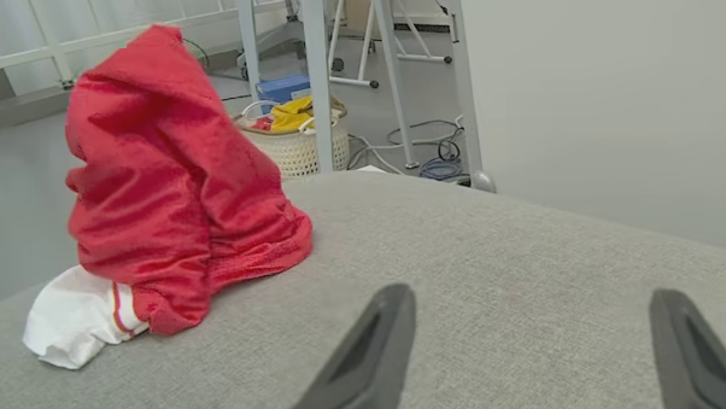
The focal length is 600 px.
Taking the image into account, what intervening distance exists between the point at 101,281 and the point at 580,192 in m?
0.513

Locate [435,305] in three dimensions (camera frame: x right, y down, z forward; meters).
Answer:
(0.041, 0.058, 0.336)

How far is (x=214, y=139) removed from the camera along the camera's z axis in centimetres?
40.7

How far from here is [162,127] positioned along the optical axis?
42.3cm

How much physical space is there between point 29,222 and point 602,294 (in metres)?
2.012

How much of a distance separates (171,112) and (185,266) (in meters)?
0.102

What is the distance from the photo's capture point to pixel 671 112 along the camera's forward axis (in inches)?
21.84

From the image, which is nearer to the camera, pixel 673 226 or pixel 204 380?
pixel 204 380

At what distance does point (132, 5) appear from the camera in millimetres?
3266

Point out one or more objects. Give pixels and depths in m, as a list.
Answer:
- garment [163,180]: 0.403 m

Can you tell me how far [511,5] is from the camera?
26.50 inches

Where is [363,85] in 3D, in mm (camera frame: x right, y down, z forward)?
(13, -461, 2406)

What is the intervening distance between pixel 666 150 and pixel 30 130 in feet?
10.919

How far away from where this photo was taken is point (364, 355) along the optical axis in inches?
3.61

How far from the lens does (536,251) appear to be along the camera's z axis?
0.372 m

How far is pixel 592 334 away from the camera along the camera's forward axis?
0.279 m

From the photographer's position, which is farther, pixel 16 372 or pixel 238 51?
pixel 238 51
